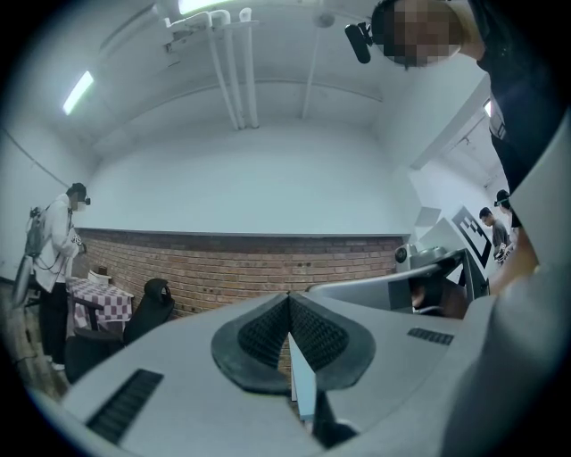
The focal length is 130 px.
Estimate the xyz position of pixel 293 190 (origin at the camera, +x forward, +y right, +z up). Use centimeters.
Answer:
(115.4, 4.9, 30.7)

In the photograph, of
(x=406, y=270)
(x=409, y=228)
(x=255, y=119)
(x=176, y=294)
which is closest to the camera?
(x=406, y=270)

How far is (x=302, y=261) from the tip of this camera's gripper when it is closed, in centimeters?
101.5

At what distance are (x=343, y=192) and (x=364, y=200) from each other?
0.22 metres

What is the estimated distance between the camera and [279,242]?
1.13 metres

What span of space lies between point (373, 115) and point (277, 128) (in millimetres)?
1459

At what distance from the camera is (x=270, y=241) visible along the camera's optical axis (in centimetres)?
113.1

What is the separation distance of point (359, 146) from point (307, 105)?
2.828ft

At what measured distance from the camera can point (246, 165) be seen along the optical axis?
1229mm

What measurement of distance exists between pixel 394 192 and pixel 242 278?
175.9cm

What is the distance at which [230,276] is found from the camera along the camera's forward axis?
1.01 meters

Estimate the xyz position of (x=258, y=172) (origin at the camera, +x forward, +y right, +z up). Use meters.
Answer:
(1.203, -0.276, 0.499)

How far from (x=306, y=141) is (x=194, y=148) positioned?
53.31 inches

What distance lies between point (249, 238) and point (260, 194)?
15.60 inches

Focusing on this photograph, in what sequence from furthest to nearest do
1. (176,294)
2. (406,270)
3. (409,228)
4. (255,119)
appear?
(255,119) → (409,228) → (176,294) → (406,270)

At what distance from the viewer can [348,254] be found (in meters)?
1.12

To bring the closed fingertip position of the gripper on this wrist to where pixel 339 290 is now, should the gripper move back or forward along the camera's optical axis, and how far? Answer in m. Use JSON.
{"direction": "back", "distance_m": 0.024}

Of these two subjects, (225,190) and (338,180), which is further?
(338,180)

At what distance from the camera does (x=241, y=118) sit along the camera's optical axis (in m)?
1.31

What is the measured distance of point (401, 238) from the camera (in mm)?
1203

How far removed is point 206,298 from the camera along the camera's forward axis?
0.93 metres

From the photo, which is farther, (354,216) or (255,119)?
(255,119)

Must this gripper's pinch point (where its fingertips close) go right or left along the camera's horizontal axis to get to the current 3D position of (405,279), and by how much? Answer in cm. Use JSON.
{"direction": "right", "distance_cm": 7.5}

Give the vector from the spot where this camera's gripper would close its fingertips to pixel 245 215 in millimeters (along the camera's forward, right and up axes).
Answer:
(945, -345, 134)

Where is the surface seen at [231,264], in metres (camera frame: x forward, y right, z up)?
(1.044, -0.465, -0.325)

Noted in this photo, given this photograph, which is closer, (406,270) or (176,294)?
(406,270)

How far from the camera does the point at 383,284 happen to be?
77 millimetres
